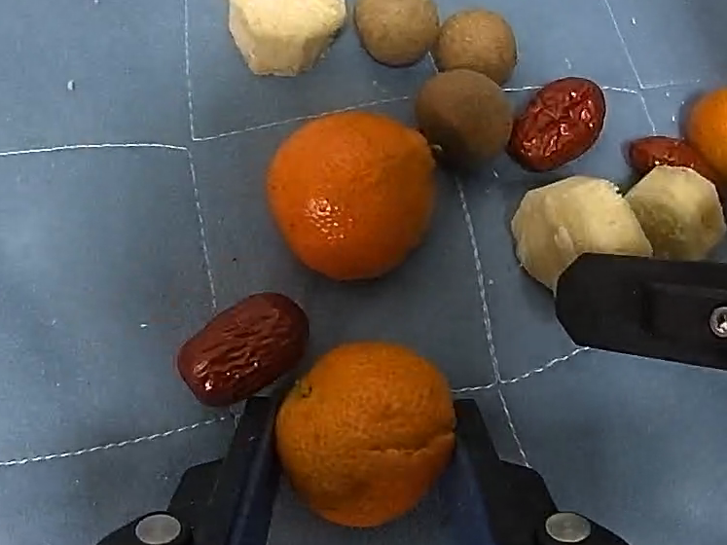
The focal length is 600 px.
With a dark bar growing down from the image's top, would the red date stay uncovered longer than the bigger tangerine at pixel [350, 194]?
yes
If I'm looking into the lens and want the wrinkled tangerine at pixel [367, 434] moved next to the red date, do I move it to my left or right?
right
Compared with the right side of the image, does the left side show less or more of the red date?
more
